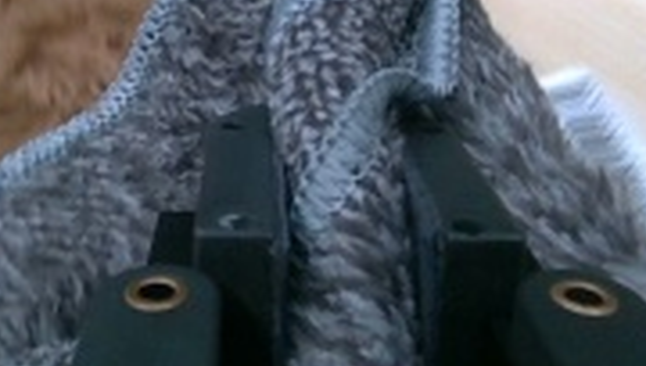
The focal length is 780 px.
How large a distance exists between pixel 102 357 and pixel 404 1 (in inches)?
3.01

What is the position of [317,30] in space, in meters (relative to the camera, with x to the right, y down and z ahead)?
(-0.001, -0.021, 0.107)

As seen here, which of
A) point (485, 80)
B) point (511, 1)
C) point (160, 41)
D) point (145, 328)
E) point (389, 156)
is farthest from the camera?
point (511, 1)

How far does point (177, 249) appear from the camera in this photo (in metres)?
0.085

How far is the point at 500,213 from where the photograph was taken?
0.262 feet

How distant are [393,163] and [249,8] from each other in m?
0.055

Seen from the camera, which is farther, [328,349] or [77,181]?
[77,181]

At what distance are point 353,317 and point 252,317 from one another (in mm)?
12

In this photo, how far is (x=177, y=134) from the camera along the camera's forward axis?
0.130 meters

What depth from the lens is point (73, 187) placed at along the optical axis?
12.4cm

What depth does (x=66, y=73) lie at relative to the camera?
16.1cm

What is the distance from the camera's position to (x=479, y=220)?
0.256 feet

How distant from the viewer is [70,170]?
0.418 ft

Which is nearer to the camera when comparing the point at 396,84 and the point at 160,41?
the point at 396,84

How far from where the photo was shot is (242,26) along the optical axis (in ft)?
0.441

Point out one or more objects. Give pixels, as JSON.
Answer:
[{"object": "grey fleece garment", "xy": [278, 23]}]

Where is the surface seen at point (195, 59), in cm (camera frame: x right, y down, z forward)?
(-2.3, -2.2, 13.7)

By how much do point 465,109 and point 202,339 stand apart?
0.062 m
